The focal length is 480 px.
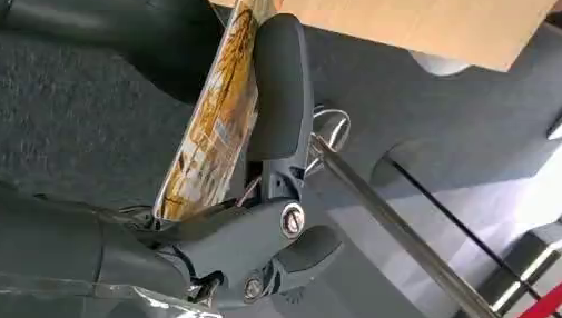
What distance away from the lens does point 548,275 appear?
15.900ft

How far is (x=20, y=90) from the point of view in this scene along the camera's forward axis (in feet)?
3.182

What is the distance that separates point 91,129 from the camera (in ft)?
3.787

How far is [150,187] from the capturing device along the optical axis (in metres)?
1.439

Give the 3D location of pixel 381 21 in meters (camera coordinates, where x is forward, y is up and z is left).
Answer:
(0.407, 0.117, -0.084)

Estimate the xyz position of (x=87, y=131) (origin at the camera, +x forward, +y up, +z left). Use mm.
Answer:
(1149, 67, 478)

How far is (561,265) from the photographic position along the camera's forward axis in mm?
4799

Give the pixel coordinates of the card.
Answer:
[230,78]

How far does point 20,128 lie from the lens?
1031mm

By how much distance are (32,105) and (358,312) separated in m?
0.865

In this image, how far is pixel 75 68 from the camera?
1.018m

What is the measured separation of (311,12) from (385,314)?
0.953 m

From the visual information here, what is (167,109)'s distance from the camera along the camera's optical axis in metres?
1.264
